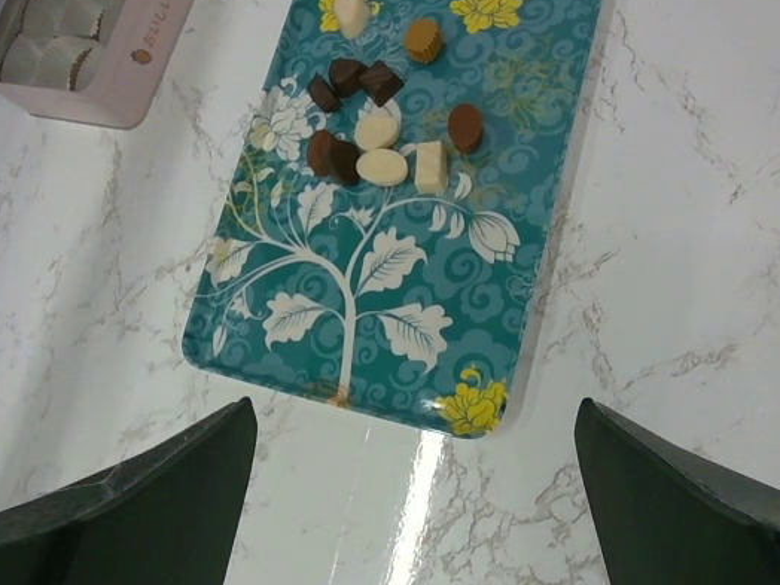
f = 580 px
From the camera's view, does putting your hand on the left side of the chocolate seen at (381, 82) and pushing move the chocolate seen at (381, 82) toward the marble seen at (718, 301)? Yes
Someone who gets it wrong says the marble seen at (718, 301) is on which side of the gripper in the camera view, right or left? Left
